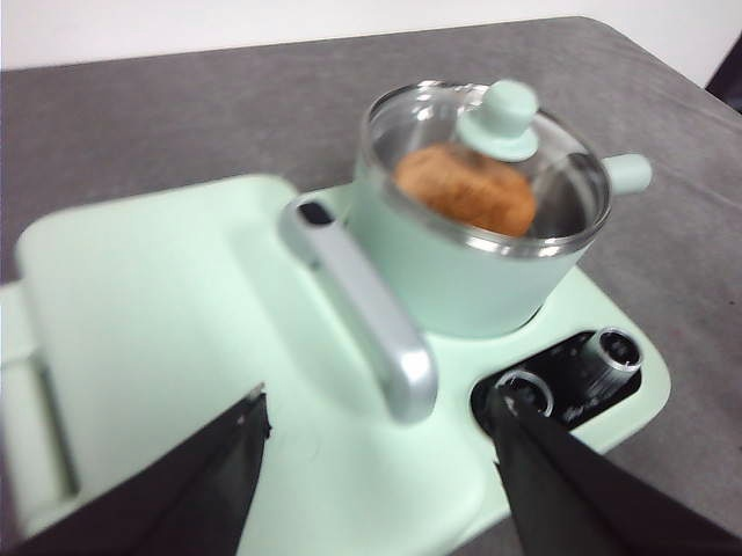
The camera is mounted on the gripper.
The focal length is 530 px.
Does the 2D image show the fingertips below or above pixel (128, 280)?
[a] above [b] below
[b]
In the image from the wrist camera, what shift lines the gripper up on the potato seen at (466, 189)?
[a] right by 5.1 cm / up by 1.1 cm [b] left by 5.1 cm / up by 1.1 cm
[a]
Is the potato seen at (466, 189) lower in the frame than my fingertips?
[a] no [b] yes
[a]
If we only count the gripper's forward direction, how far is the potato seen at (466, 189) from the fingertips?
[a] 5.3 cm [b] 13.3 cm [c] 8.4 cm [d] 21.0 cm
[d]
